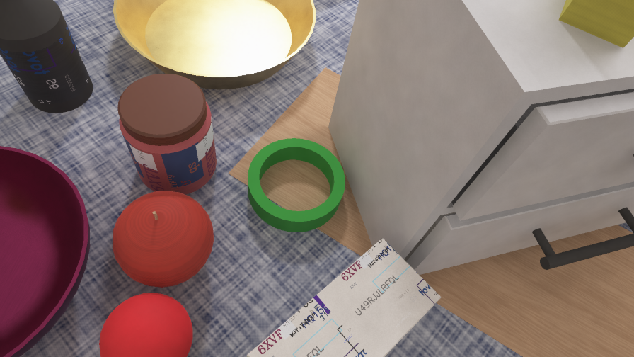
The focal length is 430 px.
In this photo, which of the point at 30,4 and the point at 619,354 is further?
the point at 619,354

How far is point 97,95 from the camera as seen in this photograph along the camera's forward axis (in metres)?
0.487

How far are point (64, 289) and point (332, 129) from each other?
30.3 cm

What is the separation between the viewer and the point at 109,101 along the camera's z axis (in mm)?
485

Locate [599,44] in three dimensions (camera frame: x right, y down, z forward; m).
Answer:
(0.151, -0.071, 0.230)

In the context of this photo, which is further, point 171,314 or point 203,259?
point 203,259

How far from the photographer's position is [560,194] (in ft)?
1.040

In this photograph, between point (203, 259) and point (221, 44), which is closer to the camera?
point (203, 259)

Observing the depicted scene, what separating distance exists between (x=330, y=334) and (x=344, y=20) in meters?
0.457

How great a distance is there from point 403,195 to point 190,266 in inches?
7.14

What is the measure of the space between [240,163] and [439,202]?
9.45 inches

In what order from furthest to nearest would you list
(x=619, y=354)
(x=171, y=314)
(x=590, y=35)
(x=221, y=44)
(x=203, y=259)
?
1. (x=221, y=44)
2. (x=619, y=354)
3. (x=203, y=259)
4. (x=171, y=314)
5. (x=590, y=35)

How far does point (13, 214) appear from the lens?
39.0 cm

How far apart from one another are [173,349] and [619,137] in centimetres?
32.3

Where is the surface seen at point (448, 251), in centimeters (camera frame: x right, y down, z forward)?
(11.2, 6.2, 36.6)

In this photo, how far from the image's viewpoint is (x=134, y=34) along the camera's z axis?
0.513 m

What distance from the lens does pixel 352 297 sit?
31.9cm

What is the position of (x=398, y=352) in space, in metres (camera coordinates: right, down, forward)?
(0.073, 0.154, 0.383)

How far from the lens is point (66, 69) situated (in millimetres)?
435

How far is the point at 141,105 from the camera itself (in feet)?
1.197

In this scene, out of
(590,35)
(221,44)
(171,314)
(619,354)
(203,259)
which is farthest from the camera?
(221,44)

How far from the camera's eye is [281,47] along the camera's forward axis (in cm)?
56.1

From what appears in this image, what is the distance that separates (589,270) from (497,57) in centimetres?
34.4
